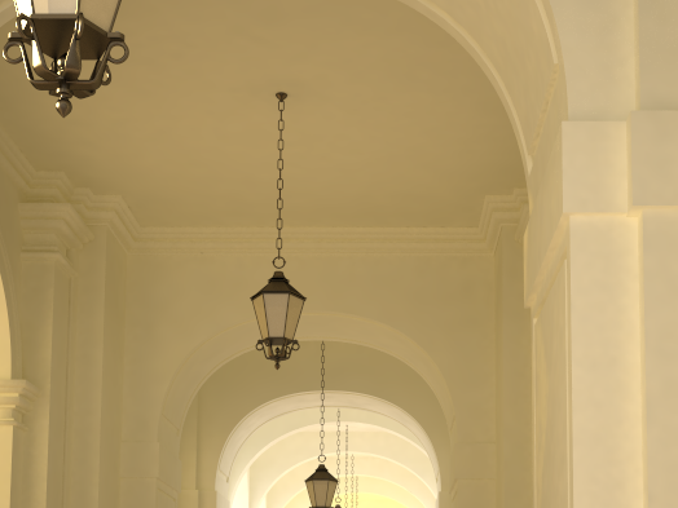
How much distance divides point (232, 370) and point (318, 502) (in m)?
3.29

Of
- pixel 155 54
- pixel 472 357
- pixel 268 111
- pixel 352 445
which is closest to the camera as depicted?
pixel 155 54

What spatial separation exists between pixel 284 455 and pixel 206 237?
45.0 ft

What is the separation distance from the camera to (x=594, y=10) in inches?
216

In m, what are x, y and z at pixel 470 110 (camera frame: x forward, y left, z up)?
(11.12, -1.23, 1.30)

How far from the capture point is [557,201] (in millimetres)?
5347

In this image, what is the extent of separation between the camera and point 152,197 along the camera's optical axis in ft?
43.6

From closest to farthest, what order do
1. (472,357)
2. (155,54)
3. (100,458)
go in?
(155,54) < (100,458) < (472,357)

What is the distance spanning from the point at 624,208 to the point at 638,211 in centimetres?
7

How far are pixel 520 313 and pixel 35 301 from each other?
5.25 meters

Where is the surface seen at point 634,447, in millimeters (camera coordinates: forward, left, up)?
(4824, -1282, -822)

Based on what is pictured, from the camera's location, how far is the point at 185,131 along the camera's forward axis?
11670 mm

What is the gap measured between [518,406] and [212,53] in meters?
4.98

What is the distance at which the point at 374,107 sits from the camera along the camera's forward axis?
36.5 feet

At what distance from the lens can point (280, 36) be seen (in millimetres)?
9966

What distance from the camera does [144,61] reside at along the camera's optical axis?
10.4 m

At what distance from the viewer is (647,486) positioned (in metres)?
4.67

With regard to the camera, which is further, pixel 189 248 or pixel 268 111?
pixel 189 248

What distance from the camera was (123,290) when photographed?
14.0 m

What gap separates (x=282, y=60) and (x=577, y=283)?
5737mm

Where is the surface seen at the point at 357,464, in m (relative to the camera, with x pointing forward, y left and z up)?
(30.62, -0.50, -5.67)

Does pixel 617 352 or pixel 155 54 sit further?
pixel 155 54
